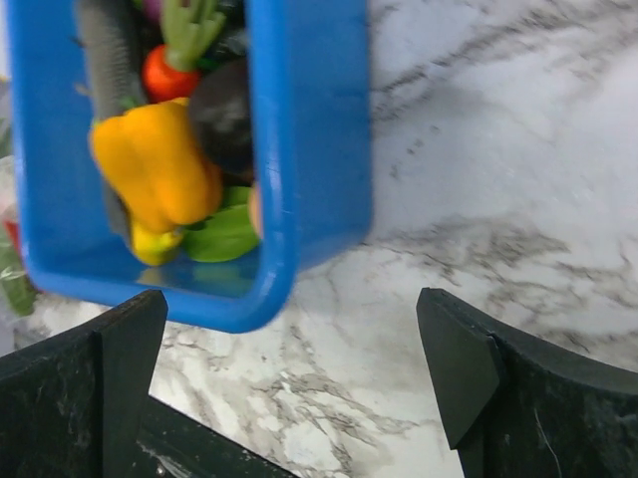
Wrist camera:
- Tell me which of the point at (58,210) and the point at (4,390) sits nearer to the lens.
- The point at (4,390)
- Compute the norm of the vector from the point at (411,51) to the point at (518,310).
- 16.9 cm
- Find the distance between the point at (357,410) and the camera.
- 31.4 cm
